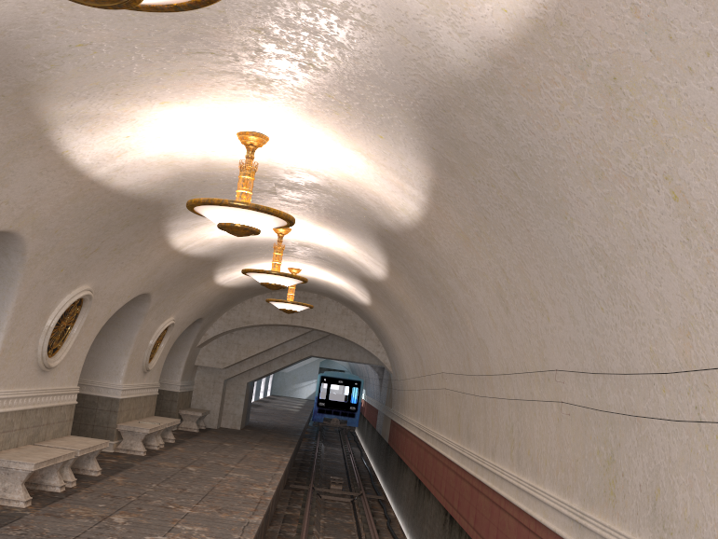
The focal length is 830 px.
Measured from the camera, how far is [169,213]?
34.4 feet

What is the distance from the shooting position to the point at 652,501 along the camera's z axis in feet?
14.7

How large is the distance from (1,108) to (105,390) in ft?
32.6

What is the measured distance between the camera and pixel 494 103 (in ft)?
14.9

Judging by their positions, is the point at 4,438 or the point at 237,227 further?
the point at 4,438

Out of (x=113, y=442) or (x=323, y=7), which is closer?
(x=323, y=7)

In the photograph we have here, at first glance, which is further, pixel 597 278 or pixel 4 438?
pixel 4 438

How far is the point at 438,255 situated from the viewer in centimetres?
852

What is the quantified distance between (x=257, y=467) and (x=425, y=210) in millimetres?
9420

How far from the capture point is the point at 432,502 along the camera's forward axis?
1340cm

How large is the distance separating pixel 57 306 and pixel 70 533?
3212 millimetres

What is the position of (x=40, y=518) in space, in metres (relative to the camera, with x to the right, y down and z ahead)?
(-3.39, 2.64, 8.71)

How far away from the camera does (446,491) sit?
1154 cm

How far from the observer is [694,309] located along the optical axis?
3714mm

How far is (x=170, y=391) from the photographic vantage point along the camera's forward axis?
68.8 feet

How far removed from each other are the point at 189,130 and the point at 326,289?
12.6 meters

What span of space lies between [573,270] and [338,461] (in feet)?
85.3

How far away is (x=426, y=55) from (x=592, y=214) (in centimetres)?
127

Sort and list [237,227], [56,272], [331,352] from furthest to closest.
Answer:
[331,352] → [56,272] → [237,227]

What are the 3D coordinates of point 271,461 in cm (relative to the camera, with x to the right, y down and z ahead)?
(-181, 395, 1695)

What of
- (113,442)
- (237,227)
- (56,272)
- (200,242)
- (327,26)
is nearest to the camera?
(327,26)

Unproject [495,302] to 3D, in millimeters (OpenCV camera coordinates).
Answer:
(1230, 298, 7420)

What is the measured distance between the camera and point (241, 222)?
7402 mm
